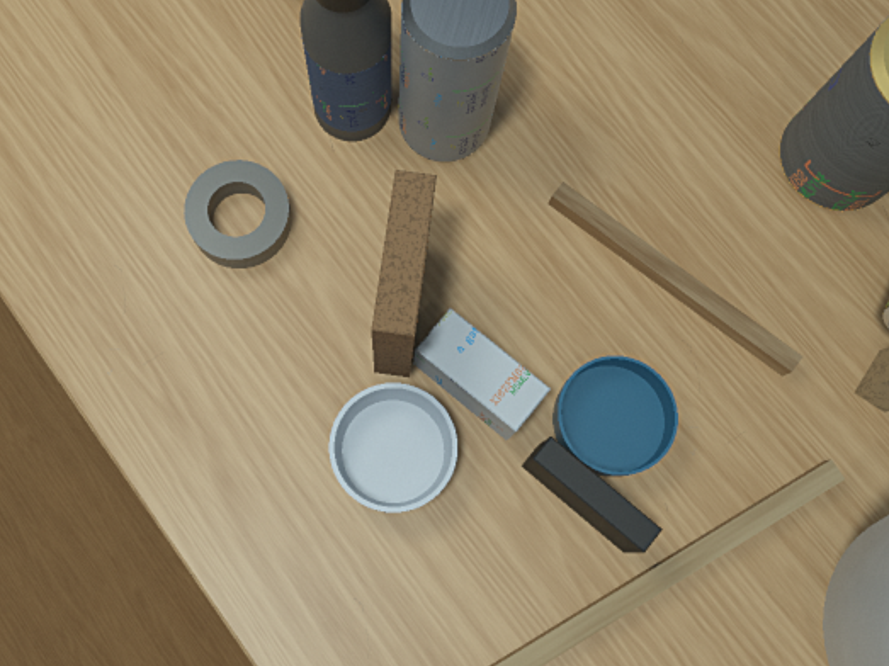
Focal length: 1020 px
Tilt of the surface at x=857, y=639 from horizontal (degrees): 82
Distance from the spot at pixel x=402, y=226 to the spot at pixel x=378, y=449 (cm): 14
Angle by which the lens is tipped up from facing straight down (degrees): 12
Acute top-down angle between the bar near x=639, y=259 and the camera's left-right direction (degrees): 38
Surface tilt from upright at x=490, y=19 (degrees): 90
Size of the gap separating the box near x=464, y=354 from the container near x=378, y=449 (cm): 1
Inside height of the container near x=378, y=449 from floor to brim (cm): 2
